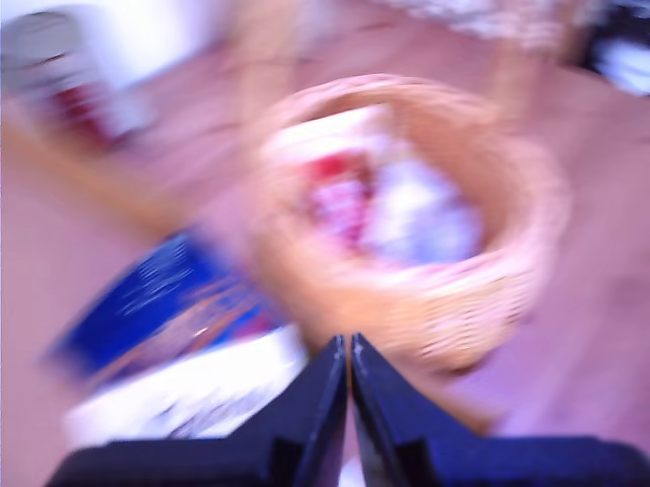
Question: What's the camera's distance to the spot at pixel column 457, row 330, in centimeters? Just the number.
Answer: 29.0

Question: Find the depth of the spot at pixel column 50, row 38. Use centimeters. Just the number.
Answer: 43.5

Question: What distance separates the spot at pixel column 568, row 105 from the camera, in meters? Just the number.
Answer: 0.510

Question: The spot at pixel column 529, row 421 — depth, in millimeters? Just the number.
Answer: 310

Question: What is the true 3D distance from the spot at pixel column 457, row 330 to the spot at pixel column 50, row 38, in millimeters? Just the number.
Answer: 451

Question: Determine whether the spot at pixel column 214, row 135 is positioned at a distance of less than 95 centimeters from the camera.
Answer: yes

